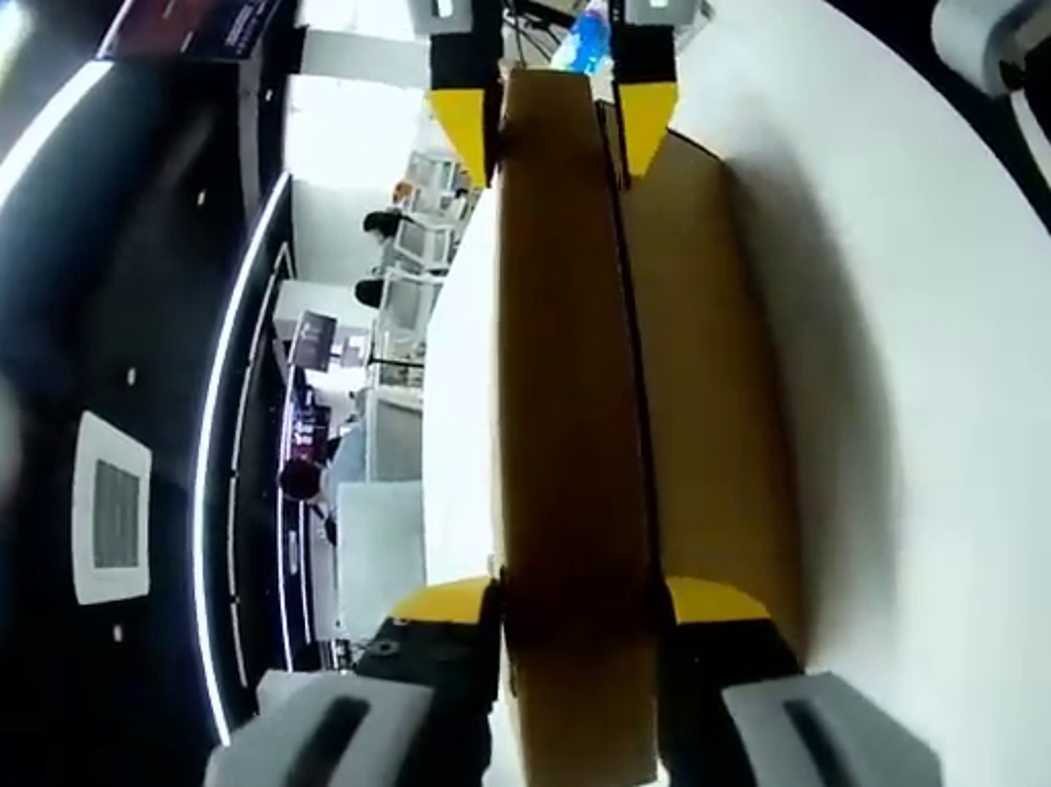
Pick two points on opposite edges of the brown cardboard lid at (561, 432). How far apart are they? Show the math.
True size ≈ 4.2 cm
Edge pixels: (500, 438), (645, 424)
Size in the image = sqrt((645 - 500)^2 + (438 - 424)^2) = 146 px
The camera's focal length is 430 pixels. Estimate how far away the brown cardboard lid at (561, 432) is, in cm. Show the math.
Depth = focal length * true size / size in the image = 430 * 4.2 / 146 = 12.4 cm
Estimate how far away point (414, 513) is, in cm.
112.0
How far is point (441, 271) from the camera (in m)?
3.551
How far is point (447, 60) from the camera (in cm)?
11.5
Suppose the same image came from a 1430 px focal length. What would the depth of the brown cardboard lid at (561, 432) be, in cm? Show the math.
Depth = focal length * true size / size in the image = 1430 * 4.2 / 146 = 41.1 cm
